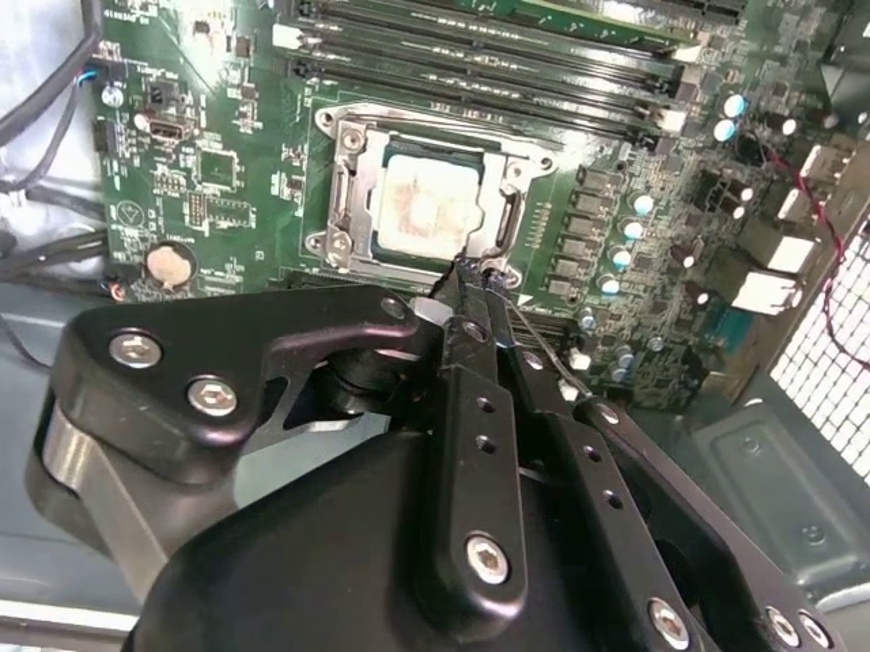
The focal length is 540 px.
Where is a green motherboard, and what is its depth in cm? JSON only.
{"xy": [575, 143], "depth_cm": 22.5}
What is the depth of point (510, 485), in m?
0.076
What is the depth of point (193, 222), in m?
0.246
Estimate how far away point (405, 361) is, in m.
0.110
